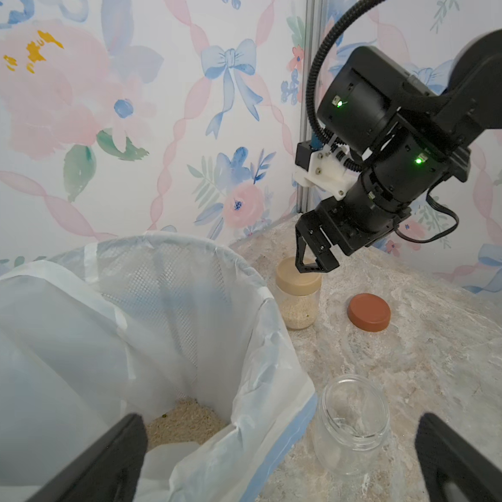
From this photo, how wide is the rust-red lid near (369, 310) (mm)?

79

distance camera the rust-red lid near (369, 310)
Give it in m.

0.556

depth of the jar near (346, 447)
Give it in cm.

31.6

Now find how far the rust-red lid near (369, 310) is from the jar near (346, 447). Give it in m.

0.279

